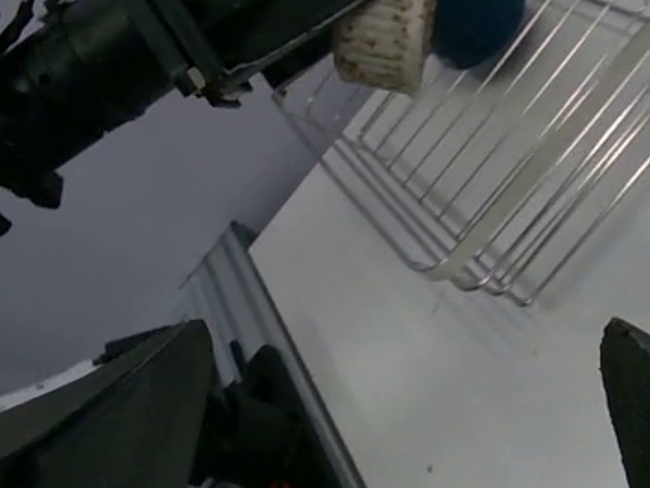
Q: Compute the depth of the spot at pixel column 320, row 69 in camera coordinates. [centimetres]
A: It's roughly 72.3 centimetres from the lens.
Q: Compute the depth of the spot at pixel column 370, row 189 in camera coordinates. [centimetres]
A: It's roughly 64.4 centimetres from the lens.
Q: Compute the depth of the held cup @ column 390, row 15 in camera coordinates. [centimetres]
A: It's roughly 31.0 centimetres from the lens.
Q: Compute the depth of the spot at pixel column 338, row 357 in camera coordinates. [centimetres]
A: It's roughly 57.3 centimetres from the lens.
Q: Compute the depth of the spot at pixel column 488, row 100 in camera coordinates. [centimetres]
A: It's roughly 57.6 centimetres from the lens.
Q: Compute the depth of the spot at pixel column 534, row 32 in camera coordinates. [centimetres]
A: It's roughly 57.3 centimetres from the lens.
